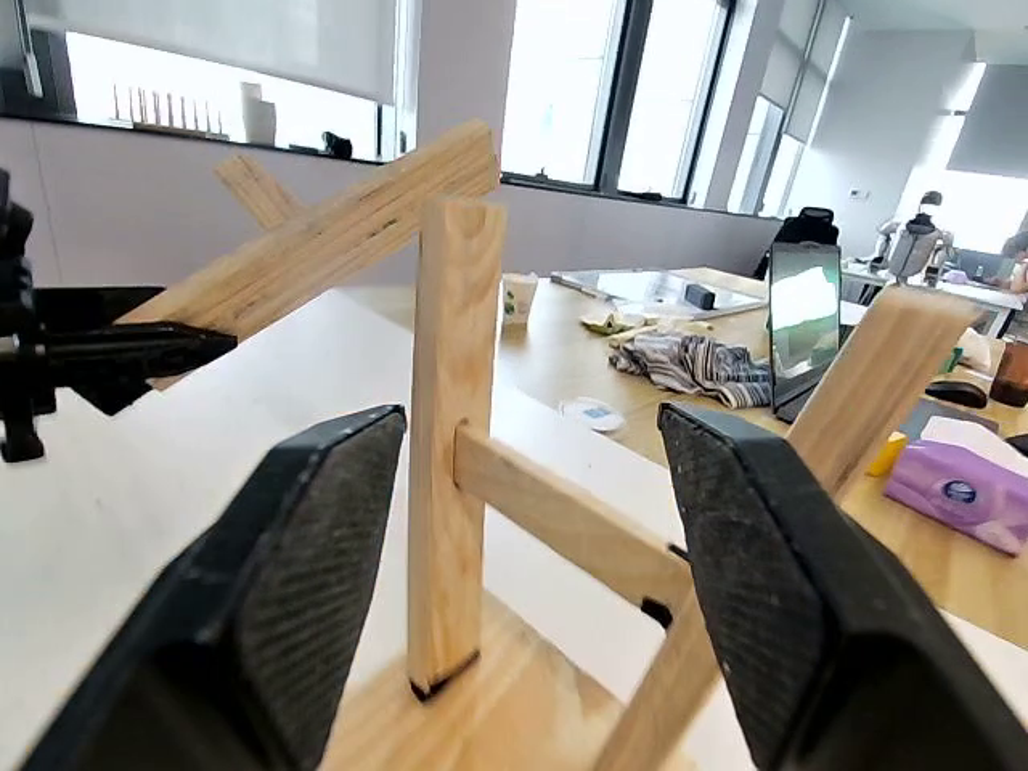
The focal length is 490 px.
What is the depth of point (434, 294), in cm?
20.5
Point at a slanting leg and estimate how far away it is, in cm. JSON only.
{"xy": [461, 232], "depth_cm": 20.5}
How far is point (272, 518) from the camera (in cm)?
6.0
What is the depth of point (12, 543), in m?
0.315
